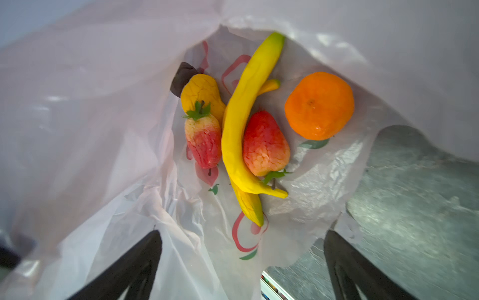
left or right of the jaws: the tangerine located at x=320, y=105 Right.
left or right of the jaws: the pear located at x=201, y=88 Left.
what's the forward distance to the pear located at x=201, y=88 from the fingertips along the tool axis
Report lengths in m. 0.184 m.
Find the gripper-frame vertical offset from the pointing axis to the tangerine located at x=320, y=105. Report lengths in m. Up: 0.052 m.
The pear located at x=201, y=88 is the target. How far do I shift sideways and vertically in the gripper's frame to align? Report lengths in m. Left: 0.057 m and up: 0.050 m.
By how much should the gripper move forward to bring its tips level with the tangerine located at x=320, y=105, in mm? 82 mm.
